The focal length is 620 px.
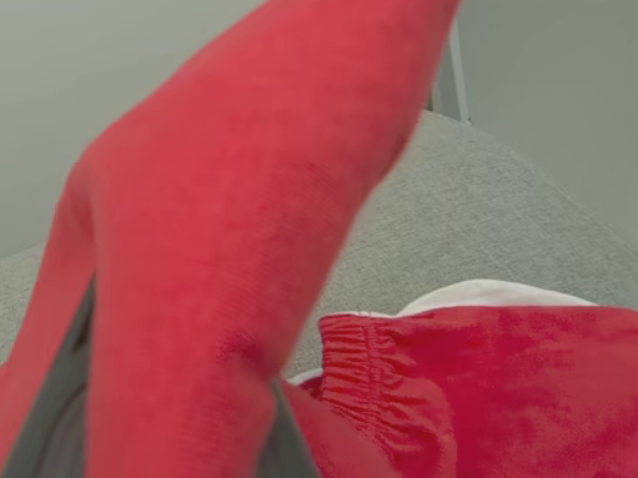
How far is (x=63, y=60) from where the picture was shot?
515 mm

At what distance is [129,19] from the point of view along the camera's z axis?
51.7 centimetres

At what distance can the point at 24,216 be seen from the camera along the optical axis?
608mm

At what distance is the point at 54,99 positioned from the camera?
0.537 meters

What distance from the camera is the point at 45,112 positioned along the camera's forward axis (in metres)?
0.542

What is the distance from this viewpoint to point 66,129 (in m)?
0.564

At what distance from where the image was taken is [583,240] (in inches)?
13.72

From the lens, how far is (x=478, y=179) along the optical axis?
1.237 ft

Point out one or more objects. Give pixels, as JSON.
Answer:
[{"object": "gathered waistband", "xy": [372, 362]}]
